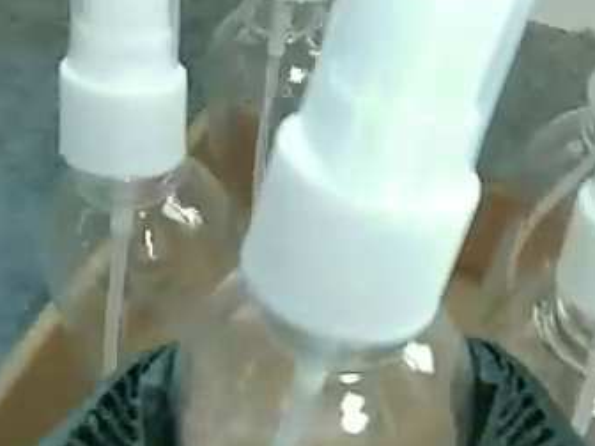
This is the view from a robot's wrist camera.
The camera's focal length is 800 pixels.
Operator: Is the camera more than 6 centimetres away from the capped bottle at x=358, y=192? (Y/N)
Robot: Y
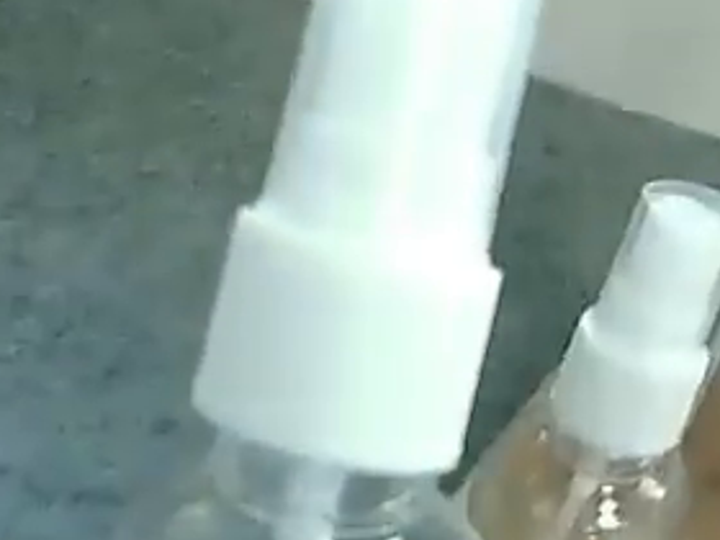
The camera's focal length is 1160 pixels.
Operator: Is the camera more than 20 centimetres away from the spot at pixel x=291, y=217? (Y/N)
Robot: N
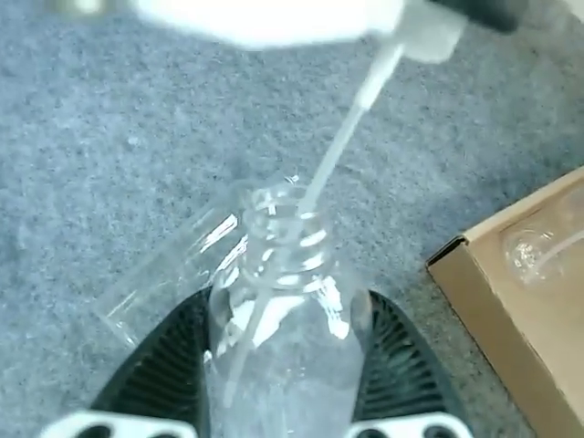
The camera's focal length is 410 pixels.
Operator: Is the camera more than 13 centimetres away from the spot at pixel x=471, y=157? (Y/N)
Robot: Y
